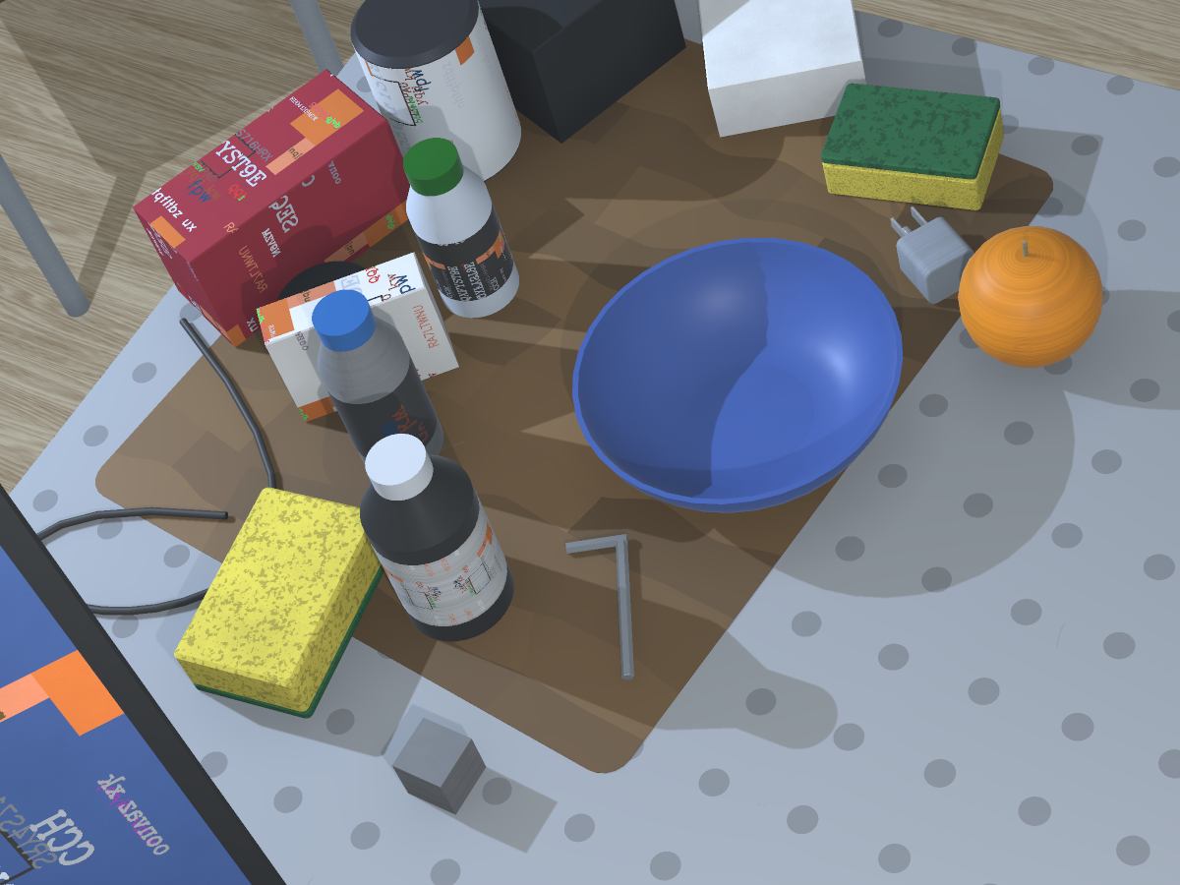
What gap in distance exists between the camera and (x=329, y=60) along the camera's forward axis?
8.839 feet

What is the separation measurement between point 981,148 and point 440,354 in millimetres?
313

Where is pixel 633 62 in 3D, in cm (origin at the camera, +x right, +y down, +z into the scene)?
(2.6, -22.3, 141.4)

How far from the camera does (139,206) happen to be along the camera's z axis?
1.35m

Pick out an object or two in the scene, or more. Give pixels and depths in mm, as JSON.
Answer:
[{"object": "bowl", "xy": [738, 374], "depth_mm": 1280}]

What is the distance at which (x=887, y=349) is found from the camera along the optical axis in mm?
1230

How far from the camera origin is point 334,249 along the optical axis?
1379mm

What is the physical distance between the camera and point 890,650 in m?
1.17

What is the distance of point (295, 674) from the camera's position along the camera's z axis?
1.19 m

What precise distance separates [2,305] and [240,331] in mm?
1501

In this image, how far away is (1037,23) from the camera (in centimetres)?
269.8

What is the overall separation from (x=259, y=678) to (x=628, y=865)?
210mm

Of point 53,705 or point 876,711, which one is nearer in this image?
point 53,705

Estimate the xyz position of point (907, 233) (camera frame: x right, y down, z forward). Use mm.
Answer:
(171, -113, 1304)

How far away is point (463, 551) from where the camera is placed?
1172 millimetres

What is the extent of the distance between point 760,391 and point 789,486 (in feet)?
0.35

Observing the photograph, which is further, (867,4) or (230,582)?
(867,4)
